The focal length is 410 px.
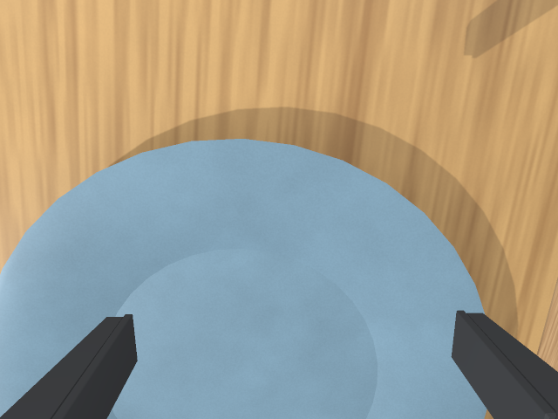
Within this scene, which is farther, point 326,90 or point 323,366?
point 323,366

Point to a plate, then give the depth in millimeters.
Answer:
(244, 289), 187 millimeters

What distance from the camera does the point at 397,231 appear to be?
171mm

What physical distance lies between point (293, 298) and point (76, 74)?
13.2cm

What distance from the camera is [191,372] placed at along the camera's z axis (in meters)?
0.198

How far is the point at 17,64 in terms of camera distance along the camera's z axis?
167 mm

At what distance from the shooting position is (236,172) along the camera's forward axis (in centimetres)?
16.5

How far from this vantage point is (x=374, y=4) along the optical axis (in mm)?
162

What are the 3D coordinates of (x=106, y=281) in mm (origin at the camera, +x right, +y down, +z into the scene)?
(-76, 32, 182)

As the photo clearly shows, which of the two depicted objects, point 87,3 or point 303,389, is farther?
point 303,389

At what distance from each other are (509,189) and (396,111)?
62 millimetres

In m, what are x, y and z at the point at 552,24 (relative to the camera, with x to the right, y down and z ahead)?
(0.108, -0.073, 0.164)

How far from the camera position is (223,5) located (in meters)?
0.162

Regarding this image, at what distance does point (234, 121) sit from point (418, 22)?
8.3cm

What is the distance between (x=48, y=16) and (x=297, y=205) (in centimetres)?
12.4

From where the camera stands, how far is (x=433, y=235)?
17.0cm

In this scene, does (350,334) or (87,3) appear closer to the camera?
(87,3)

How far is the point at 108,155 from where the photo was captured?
0.176m
